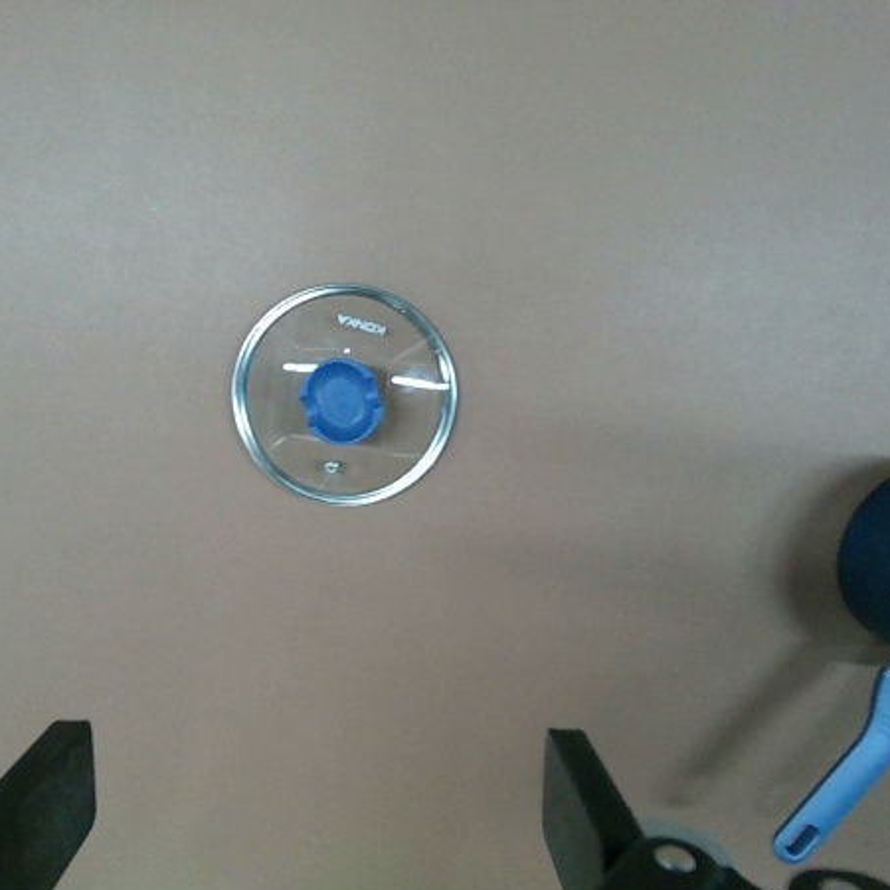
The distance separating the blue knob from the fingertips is 40 centimetres.
